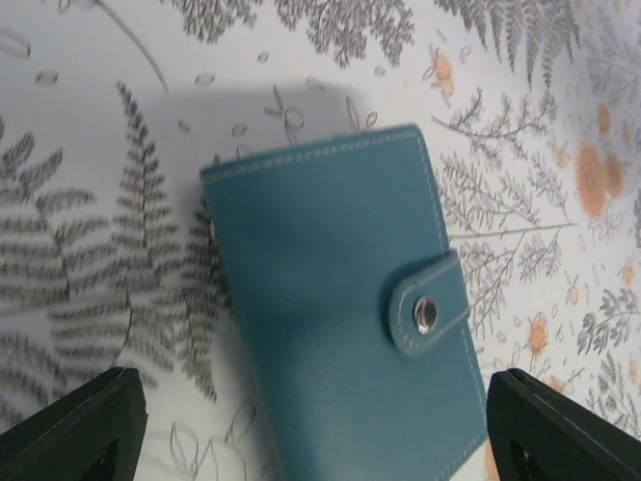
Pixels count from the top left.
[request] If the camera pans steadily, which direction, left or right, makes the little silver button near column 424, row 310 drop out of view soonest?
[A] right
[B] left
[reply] B
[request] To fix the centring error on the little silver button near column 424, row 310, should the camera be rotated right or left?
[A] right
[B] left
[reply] A
